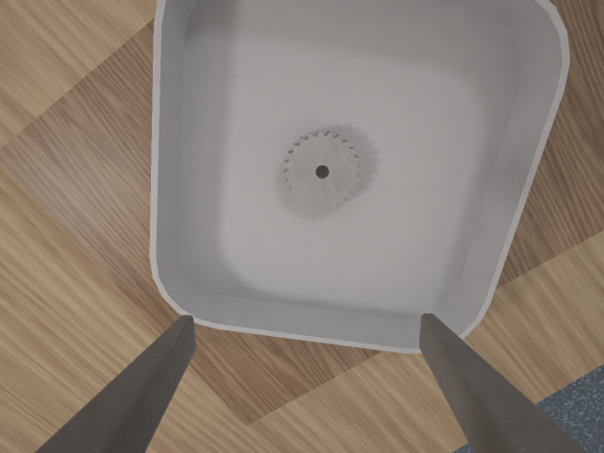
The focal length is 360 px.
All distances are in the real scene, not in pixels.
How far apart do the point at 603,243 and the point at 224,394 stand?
333 mm

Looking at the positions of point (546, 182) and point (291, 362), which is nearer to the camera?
point (546, 182)

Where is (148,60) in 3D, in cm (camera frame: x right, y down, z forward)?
(-10.1, -10.9, 23.9)

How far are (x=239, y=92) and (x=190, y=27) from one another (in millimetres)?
48

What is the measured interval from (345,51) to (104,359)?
1.031ft

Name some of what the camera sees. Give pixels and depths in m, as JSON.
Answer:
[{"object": "tray", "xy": [413, 129], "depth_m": 0.248}]

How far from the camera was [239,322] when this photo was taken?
25.6 centimetres

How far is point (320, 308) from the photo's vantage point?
0.291 m

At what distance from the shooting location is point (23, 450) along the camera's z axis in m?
0.347

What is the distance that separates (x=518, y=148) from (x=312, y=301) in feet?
0.588

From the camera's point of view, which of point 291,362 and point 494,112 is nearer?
point 494,112

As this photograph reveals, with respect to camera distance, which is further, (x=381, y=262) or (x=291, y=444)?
(x=291, y=444)

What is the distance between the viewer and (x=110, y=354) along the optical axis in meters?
0.313

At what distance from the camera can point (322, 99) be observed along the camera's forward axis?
24.2 centimetres

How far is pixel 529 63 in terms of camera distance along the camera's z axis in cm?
22.5

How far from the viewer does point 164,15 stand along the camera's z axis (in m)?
0.194

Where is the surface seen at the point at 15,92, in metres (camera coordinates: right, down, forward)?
(-0.196, -0.092, 0.248)

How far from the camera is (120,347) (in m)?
0.311
